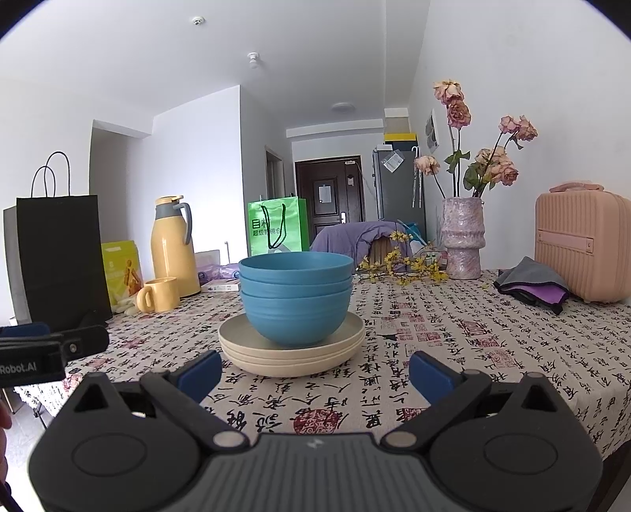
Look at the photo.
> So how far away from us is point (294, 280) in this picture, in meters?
I'd say 0.320 m.
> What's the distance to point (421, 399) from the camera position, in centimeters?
Estimated at 26.4 cm.
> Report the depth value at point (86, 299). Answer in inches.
Estimated at 21.9 in.
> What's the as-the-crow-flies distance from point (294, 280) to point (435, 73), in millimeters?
I get 2442 mm.
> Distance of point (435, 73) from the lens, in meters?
Looks like 1.767 m.
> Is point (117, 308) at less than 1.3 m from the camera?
yes
